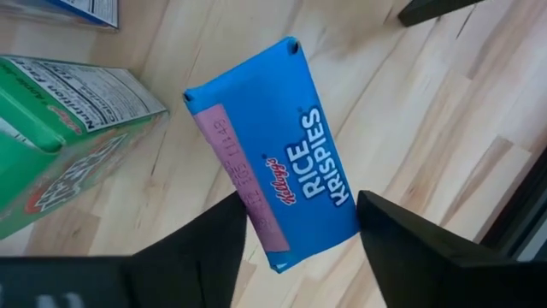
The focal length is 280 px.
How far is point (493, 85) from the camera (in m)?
0.22
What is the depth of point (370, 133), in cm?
22.1
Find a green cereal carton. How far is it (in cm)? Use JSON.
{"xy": [80, 112], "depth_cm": 10.5}
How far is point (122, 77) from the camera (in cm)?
16.8
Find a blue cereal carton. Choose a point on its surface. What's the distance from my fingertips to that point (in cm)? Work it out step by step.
Where the fingertips would meet: at (301, 202), depth ~ 10.9 cm
Blue cereal carton: at (255, 108), depth ~ 7.9 cm
Ahead = object depth - fingertip depth = 7.9 - 10.9 = -3.0 cm
Right of the fingertips ~ -1.6 cm
Down from the fingertips ~ -3.2 cm
Distance = sqrt(ahead**2 + right**2 + down**2) = sqrt((-3.0)**2 + (-1.6)**2 + (-3.2)**2) = 4.7 cm
